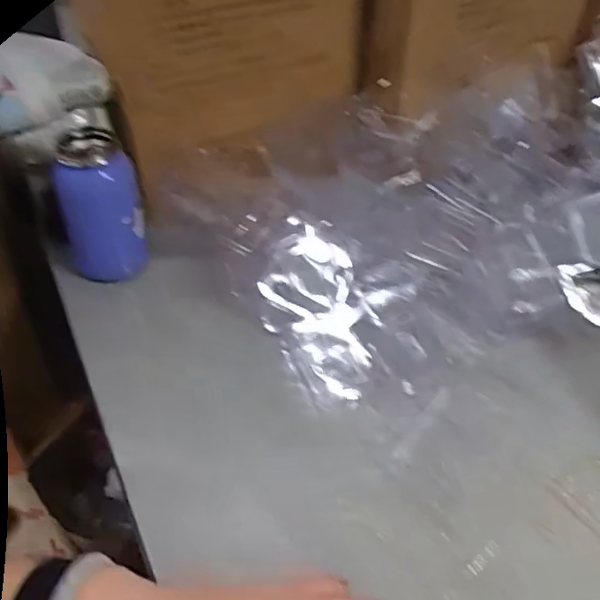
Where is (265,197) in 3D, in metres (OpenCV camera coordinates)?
(-0.040, -0.117, 0.689)

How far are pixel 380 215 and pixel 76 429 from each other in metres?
0.476

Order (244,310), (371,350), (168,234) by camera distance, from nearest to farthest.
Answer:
(371,350), (244,310), (168,234)

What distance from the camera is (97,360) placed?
1.810 feet

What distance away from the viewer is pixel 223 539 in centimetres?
42.1

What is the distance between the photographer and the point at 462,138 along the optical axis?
26.70 inches

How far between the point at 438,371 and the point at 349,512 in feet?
0.451

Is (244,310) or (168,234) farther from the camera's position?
(168,234)

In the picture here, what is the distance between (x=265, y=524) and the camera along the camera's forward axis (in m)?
0.429

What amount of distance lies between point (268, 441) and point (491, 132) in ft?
1.407

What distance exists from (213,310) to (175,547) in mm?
239

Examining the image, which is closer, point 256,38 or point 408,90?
point 256,38

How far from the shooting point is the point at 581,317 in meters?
0.589

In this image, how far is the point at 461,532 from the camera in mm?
424

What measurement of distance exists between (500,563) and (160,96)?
54.5 cm

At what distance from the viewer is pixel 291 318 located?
0.560m

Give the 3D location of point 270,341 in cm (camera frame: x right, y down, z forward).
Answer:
(-2.7, 3.9, 56.1)

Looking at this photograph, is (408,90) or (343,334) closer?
(343,334)

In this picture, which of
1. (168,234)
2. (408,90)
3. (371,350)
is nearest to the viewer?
(371,350)

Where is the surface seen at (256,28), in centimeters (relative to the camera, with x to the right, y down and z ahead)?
(-4.5, -27.9, 62.1)

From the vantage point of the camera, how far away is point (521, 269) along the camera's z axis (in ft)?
2.041

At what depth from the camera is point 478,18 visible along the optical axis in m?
0.716

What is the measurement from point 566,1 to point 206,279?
1.800 ft
